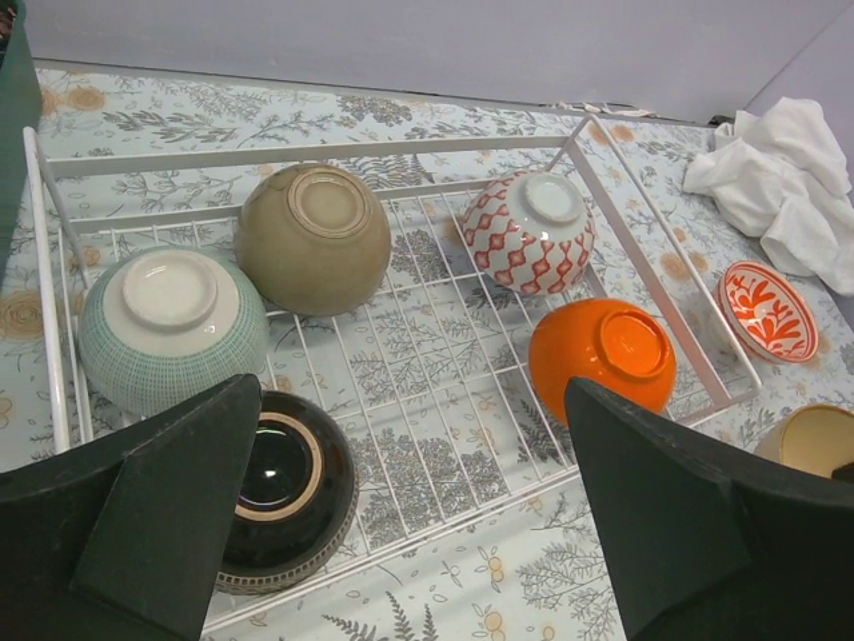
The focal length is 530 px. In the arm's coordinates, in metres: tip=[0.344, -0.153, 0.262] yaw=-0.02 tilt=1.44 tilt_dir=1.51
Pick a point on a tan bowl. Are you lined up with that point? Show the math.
Tan bowl: pixel (312, 237)
Spot straight below the gripper: (322, 497)
Error right in the picture ≈ -0.024 m
Error up in the picture ≈ 0.155 m
Picture right, in the arm's axes = (cos(yaw), sin(yaw)) = (cos(-0.02), sin(-0.02)) = (1.000, -0.020)
Picture up, in the arm's axes = (-sin(yaw), cos(yaw)) = (0.020, 1.000)
Move = error right × picture right + error up × picture up = -0.024 × (1.000, -0.020) + 0.155 × (0.020, 1.000) = (-0.021, 0.155) m
Goal = tip + move = (0.344, -0.153) + (-0.021, 0.155) = (0.323, 0.002) m
Distance to move = √((-0.021)² + 0.155²) = 0.156 m
Lined up (within 0.02 m)? 0.156 ≥ 0.02, so no
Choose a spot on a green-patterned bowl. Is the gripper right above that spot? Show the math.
Green-patterned bowl: pixel (174, 321)
Spot straight below the gripper: (322, 497)
Error right in the picture ≈ -0.089 m
Error up in the picture ≈ 0.083 m
Picture right, in the arm's axes = (cos(yaw), sin(yaw)) = (cos(-0.02), sin(-0.02)) = (1.000, -0.020)
Picture up, in the arm's axes = (-sin(yaw), cos(yaw)) = (0.020, 1.000)
Move = error right × picture right + error up × picture up = -0.089 × (1.000, -0.020) + 0.083 × (0.020, 1.000) = (-0.087, 0.085) m
Goal = tip + move = (0.344, -0.153) + (-0.087, 0.085) = (0.257, -0.068) m
Distance to move = √((-0.087)² + 0.085²) = 0.122 m
Lined up (within 0.02 m)? 0.122 ≥ 0.02, so no
